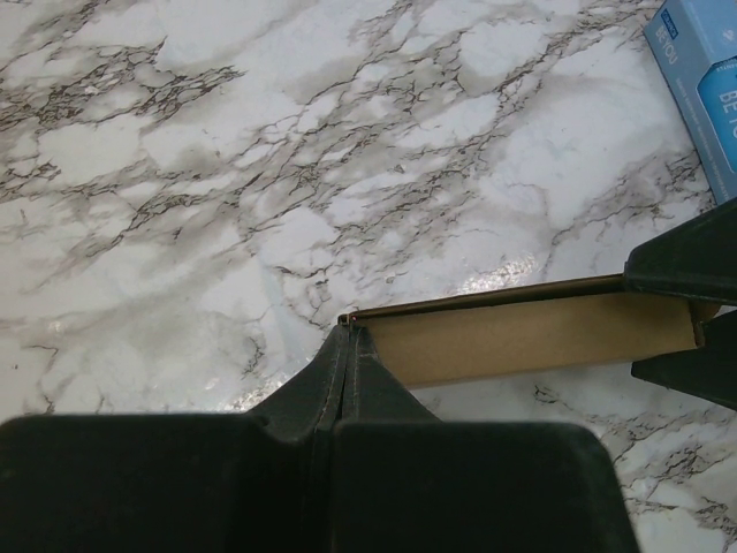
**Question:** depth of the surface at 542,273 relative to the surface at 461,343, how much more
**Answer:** Approximately 0.102 meters

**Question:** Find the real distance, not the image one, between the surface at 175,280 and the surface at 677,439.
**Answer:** Approximately 0.278 meters

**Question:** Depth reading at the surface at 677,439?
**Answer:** Approximately 0.233 meters

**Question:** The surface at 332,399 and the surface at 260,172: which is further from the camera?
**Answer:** The surface at 260,172

